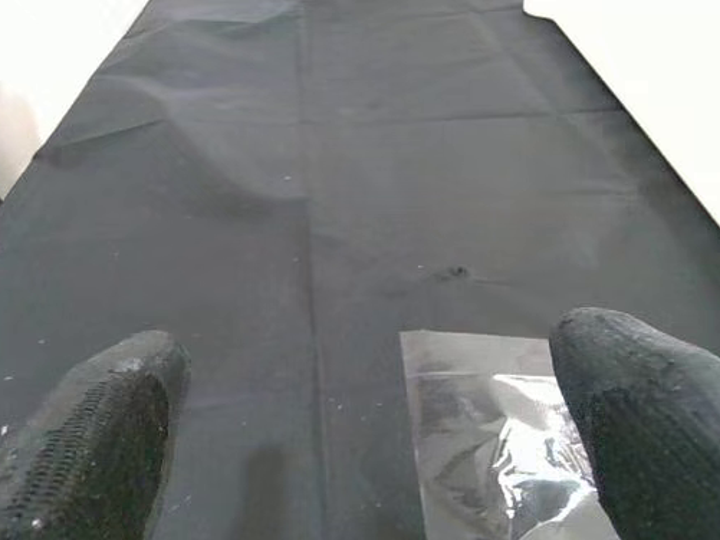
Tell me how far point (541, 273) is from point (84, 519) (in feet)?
0.77

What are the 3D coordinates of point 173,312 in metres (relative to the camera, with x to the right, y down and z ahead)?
(-0.086, 0.020, 0.266)

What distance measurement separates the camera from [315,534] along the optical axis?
0.18 metres

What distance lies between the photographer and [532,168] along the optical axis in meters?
0.34

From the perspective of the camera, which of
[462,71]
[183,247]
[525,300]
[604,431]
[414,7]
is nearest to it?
[604,431]

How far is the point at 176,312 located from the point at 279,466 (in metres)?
0.10

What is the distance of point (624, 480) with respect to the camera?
3.16 inches

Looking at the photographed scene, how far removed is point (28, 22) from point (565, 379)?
952 mm

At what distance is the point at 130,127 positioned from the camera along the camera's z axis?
42.2 centimetres

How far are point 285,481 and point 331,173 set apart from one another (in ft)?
0.66

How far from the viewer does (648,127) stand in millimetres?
360

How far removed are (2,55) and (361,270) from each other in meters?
0.84

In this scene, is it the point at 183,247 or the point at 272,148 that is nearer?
the point at 183,247

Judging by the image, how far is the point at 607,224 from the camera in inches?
11.54

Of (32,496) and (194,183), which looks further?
(194,183)

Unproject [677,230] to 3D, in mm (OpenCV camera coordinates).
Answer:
(151, -19, 286)

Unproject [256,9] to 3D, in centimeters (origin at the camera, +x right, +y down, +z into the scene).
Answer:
(-11.1, -27.8, 62.8)

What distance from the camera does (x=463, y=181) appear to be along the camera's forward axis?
1.093ft

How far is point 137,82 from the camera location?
1.599 ft

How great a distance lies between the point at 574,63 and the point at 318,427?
36.1 cm

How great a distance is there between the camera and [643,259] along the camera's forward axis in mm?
271

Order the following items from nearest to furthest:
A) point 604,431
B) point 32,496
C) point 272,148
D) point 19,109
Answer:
point 32,496 → point 604,431 → point 272,148 → point 19,109

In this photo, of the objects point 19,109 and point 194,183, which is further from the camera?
point 19,109
